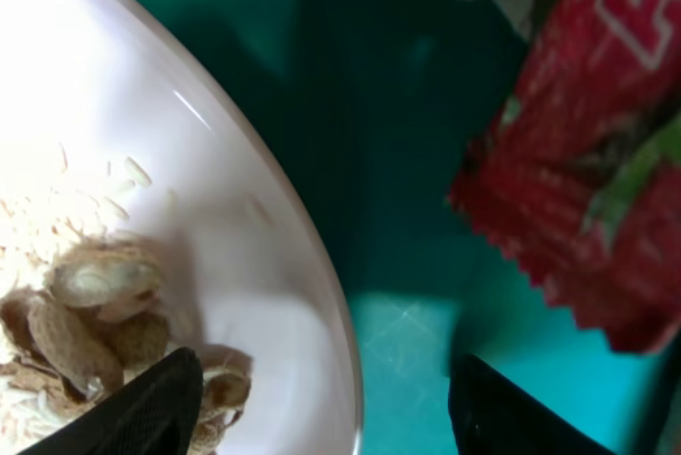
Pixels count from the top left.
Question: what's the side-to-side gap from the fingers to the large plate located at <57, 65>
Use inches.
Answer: left: 1.9 inches

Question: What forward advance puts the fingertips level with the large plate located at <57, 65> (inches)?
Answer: 0.4 inches

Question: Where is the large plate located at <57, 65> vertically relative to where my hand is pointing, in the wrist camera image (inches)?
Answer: up: 2.5 inches

